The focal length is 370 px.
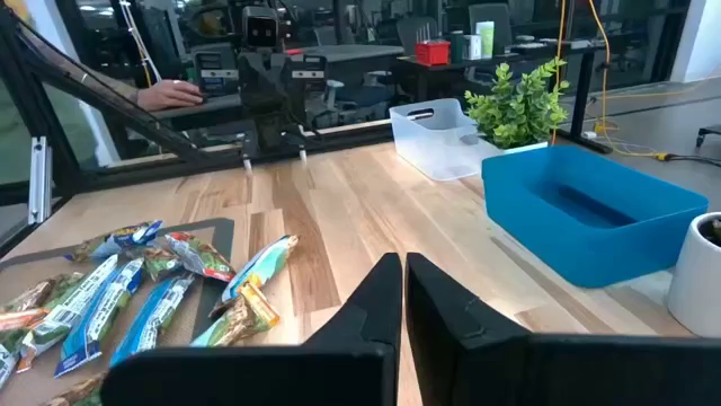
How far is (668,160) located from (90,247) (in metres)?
3.188

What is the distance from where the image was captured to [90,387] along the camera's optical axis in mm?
247

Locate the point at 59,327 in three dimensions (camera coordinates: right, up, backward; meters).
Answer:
(-0.270, -0.108, -0.318)

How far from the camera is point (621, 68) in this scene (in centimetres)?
425.8

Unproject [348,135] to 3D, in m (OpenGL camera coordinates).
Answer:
(-0.035, 0.144, -0.766)

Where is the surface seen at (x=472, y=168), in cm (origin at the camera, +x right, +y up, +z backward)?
(16.6, 5.6, -56.5)

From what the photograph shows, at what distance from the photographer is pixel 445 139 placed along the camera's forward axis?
20.65 inches

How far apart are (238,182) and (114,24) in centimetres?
335.1

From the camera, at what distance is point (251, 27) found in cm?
51.3

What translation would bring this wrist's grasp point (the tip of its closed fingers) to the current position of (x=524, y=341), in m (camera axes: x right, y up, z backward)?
(0.007, 0.004, 0.070)

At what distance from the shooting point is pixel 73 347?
293 mm

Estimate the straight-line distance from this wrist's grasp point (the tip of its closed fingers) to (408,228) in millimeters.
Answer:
330

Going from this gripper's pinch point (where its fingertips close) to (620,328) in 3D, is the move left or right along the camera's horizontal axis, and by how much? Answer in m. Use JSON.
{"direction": "right", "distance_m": 0.183}

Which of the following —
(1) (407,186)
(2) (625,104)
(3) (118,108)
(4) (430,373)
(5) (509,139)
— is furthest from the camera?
(2) (625,104)

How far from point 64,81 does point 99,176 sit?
0.170 m

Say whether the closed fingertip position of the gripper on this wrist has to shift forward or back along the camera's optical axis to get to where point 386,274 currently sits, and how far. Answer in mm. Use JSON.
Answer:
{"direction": "back", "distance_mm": 22}

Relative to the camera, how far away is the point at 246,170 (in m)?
0.671

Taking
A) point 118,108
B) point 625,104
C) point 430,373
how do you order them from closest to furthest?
1. point 430,373
2. point 118,108
3. point 625,104

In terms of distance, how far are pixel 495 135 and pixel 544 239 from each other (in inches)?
7.15

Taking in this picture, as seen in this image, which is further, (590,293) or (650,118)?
(650,118)

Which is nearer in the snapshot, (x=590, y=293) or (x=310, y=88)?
(x=590, y=293)

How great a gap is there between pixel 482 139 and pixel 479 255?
196mm

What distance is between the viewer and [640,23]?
4.047m

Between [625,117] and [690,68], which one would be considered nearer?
[625,117]

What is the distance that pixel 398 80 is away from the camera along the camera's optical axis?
9.459 ft

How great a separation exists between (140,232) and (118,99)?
0.362 meters

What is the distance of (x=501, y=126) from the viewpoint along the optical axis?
0.468m
